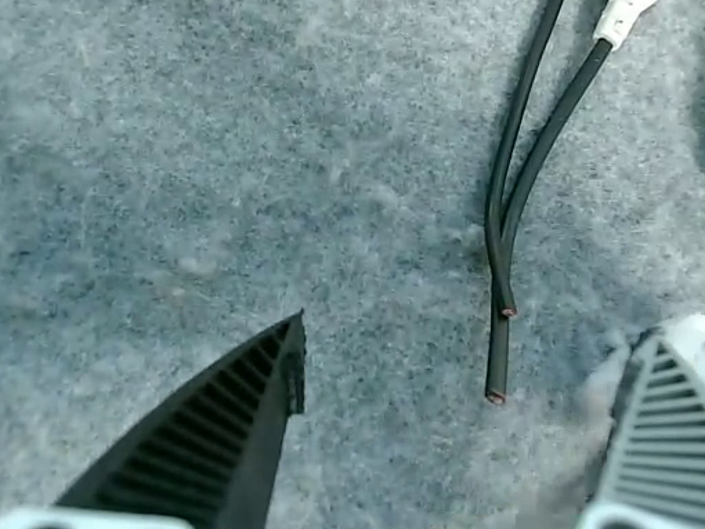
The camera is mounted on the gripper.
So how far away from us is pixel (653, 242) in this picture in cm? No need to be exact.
Roughly 19 centimetres.

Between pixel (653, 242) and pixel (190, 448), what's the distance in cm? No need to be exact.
Roughly 15 centimetres.

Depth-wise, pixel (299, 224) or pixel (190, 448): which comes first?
Pixel (190, 448).

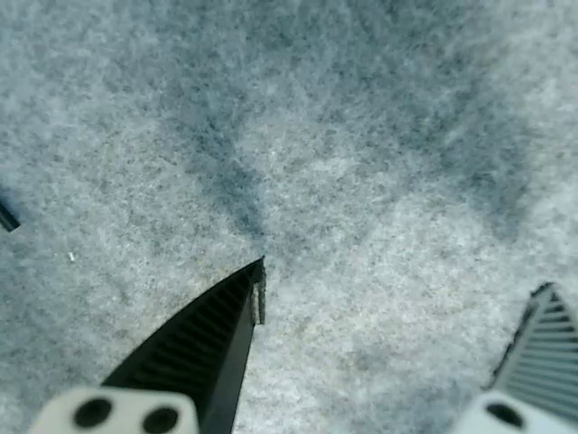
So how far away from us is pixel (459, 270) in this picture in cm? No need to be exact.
Roughly 17 centimetres.

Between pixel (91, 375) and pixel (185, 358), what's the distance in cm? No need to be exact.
Roughly 13 centimetres.

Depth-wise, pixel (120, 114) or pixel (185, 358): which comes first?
Pixel (185, 358).

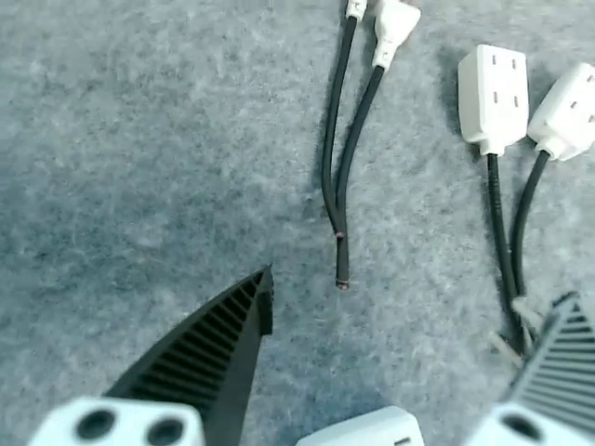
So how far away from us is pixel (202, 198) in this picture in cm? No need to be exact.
Roughly 24 centimetres.

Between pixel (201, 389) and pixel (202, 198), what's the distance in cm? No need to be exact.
Roughly 17 centimetres.

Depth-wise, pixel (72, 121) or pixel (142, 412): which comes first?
Pixel (142, 412).

